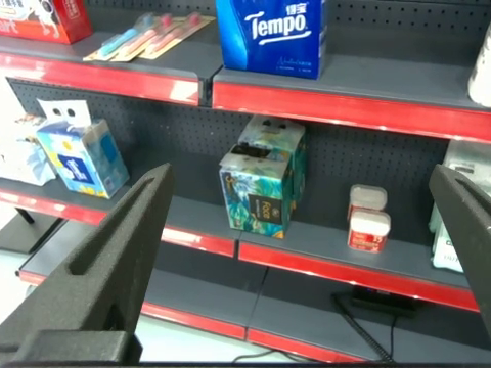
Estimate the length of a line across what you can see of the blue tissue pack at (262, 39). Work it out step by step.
True size ~ 15.6 cm
Edge pixels: (221, 39), (325, 39)
Size in pixels = 325 - 221 = 104 px
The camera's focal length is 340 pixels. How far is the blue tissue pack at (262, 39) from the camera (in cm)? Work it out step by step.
Distance = focal length * true size / size in pixels = 340 * 15.6 / 104 = 51.0 cm
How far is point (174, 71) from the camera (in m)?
0.516
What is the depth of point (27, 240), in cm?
127.4
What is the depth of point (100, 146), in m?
0.784
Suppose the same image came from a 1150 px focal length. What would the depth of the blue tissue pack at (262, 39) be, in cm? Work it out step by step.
Distance = focal length * true size / size in pixels = 1150 * 15.6 / 104 = 172.5 cm
